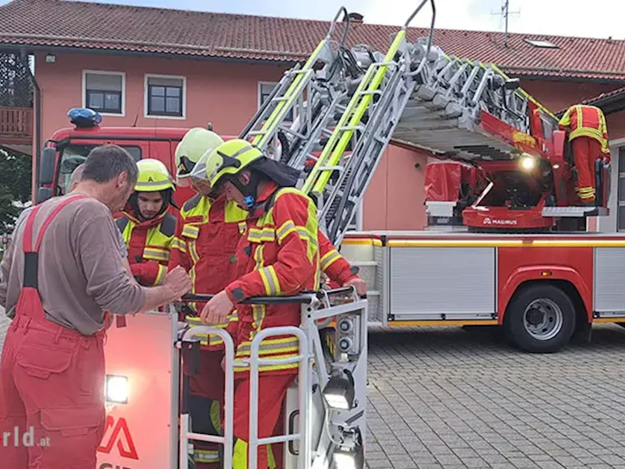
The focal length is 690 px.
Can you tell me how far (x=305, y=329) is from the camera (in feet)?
10.0

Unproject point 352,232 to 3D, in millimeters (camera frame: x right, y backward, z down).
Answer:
(462, -7981, -19)

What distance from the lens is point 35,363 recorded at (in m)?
2.56

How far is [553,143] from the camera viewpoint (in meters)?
8.45

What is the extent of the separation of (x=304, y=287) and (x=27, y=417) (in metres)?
1.28

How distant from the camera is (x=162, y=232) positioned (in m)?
3.97

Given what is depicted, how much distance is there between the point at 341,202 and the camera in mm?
5850

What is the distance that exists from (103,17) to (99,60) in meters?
3.79

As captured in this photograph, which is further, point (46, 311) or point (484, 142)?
point (484, 142)

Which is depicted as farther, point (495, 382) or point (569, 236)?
point (569, 236)

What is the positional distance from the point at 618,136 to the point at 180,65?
426 inches

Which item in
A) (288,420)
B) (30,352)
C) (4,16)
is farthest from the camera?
(4,16)

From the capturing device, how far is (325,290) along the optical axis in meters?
3.40

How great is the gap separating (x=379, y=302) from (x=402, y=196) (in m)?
11.1

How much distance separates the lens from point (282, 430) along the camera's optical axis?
3145 mm

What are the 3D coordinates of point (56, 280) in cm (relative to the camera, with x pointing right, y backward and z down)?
(-97, -262, 17)

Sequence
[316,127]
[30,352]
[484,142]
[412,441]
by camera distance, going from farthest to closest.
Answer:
[484,142] → [316,127] → [412,441] → [30,352]

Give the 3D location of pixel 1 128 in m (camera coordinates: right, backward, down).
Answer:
(-8.49, -18.95, -2.89)

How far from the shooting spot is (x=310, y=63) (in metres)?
6.36

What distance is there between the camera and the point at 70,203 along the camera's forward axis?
2657 mm

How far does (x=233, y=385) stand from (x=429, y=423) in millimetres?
2827

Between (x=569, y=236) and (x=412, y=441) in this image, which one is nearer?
(x=412, y=441)

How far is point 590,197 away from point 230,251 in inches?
249
